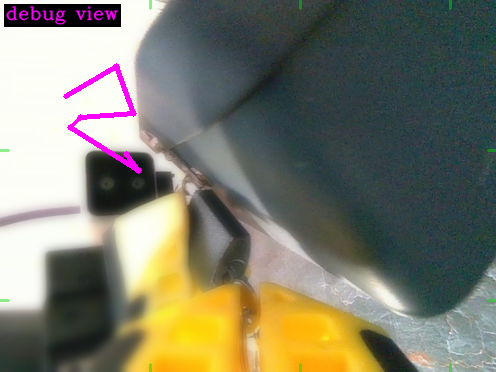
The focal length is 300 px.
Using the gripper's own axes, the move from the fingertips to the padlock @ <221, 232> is 10 millimetres to the left, 15 millimetres up and 13 millimetres forward.
